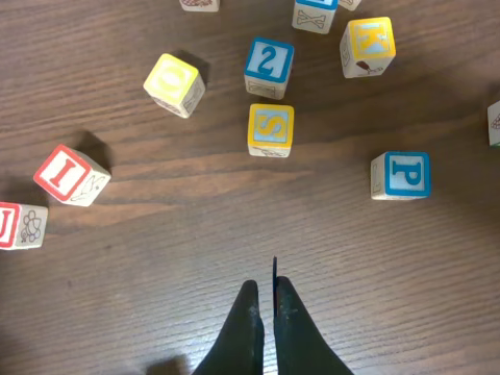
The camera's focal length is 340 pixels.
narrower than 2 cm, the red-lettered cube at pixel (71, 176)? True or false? False
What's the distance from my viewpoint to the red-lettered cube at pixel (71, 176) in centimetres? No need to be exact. 22
